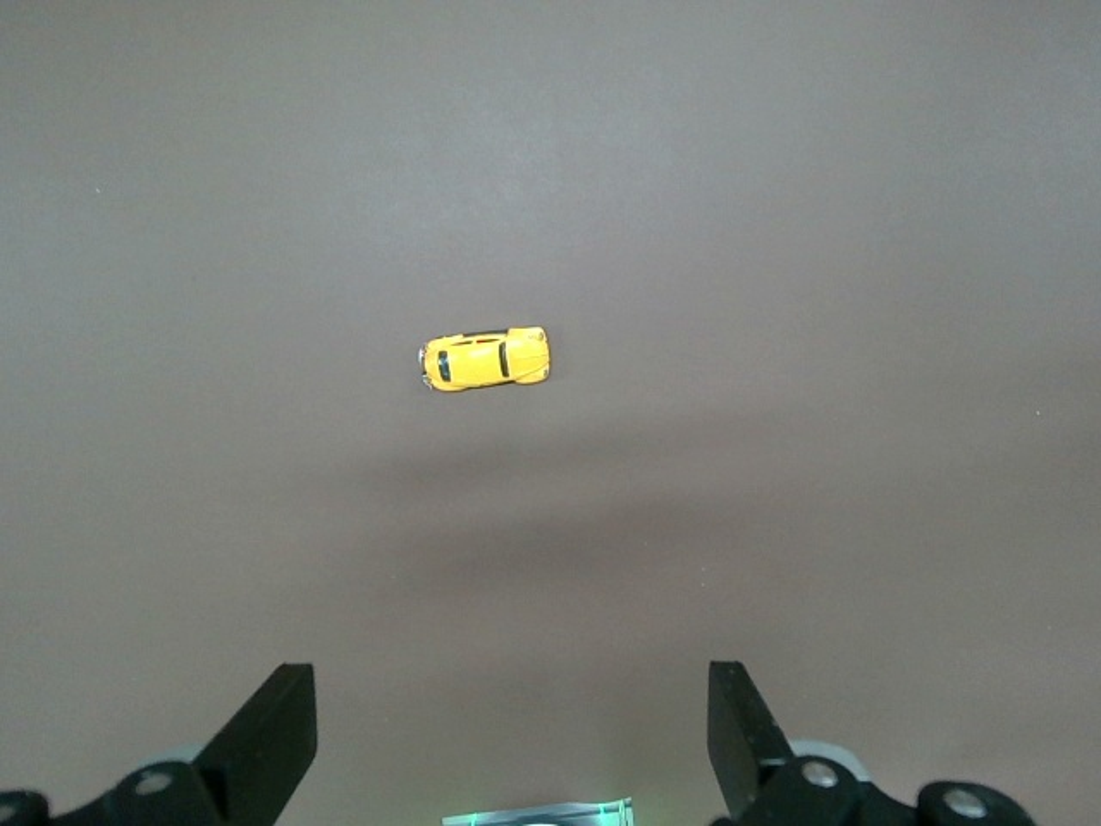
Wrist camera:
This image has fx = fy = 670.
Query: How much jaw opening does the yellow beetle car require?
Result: 4.5 cm
